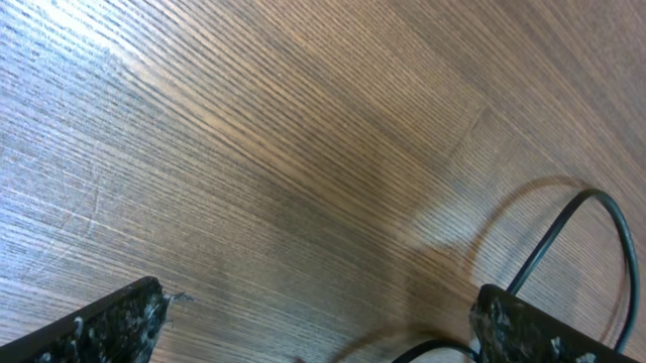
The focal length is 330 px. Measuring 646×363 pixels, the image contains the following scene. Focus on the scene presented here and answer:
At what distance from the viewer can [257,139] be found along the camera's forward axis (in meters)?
0.152

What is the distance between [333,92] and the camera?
158mm

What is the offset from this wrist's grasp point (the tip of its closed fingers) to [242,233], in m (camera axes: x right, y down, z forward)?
(-0.038, -0.009, 0.063)

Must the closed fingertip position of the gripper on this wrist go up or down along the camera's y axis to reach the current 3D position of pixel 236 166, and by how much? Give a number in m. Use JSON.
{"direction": "up", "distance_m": 0.041}

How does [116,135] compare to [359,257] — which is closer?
[116,135]

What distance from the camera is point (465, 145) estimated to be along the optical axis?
0.623 feet

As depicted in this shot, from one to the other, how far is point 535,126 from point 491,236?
0.245ft

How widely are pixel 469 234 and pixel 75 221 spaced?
208 millimetres

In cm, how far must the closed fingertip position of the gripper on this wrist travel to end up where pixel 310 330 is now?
9.9

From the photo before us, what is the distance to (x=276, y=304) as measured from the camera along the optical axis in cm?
17.2

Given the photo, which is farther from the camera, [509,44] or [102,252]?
[509,44]

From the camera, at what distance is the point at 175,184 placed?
0.144 metres

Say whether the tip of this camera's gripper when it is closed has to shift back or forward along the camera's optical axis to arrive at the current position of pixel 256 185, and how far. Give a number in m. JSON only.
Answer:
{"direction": "forward", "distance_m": 0.061}

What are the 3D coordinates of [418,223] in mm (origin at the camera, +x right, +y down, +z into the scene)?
(55, 24, 190)

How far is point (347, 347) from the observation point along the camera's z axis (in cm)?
19.2

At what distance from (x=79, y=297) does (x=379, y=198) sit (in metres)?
0.148

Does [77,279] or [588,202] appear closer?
[77,279]

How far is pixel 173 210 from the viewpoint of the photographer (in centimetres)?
14.6

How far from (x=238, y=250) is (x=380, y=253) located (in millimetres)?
78

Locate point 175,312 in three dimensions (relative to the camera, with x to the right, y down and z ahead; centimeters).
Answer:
(-7.1, 6.2, 15.6)

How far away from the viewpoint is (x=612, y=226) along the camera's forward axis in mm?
249

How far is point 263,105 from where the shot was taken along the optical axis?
5.88 inches

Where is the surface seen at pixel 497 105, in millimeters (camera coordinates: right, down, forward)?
(102, -45, 191)

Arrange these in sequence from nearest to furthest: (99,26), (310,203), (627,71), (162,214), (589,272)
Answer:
(99,26) → (162,214) → (310,203) → (627,71) → (589,272)

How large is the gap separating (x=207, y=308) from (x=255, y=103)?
0.335 feet

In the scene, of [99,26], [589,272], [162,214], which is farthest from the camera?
[589,272]

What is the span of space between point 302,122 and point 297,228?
53mm
